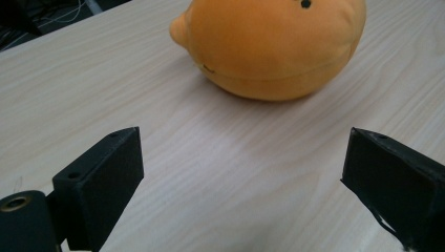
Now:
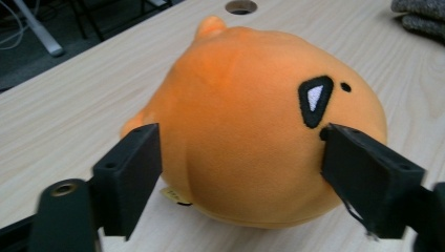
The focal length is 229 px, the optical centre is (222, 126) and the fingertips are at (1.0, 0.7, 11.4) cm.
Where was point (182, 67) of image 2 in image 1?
out of view
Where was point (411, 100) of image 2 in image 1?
[420, 41]
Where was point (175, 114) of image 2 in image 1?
out of view
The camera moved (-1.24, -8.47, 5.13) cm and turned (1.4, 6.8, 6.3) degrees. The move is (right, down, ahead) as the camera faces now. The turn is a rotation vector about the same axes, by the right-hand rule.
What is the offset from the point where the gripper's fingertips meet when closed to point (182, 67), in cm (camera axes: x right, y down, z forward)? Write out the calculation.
In image 1: out of view, so can't triangulate
Depth ≈ 10.8 cm
Right of the camera = (x − centre x) × depth ÷ focal length = (182 − 222) × 10.8 ÷ 229 = -1.9 cm
Down from the camera = (y − centre y) × depth ÷ focal length = (67 − 126) × 10.8 ÷ 229 = -2.8 cm
Offset = (right, down, depth) − fingertips = (-1.9, -2.8, 10.8) − (1.0, 0.7, 11.4) = (-2.9, -3.5, -0.6) cm
If I closed now, would that point be between the fingertips? no
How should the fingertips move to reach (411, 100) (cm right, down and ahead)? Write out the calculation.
In image 1: (420, 41)
Lens distortion: small
Corrected for the turn = (420, 41) rotated by (-1.4, -6.8, -6.3) degrees = (366, 36)
Disparity in y = 36 − 100 = -64 px
Pixels from centre = 36 − 126 = -90 px
Depth = (focal length × move down − pixels from centre × move ahead) ÷ disparity = (229 × (-8.47) − (-90) × 5.13) ÷ (-64) = (-1939.63 − (-461.7)) ÷ (-64) = -1477.93 ÷ (-64) = 23.1 cm
Right of the camera ≈ 19.4 cm
Down from the camera ≈ -2.6 cm
Offset = (right, down, depth) − fingertips = (19.4, -2.6, 23.1) − (1.0, 0.7, 11.4) = (18.4, -3.3, 11.7) cm
If I closed now, would that point be between the fingertips? no
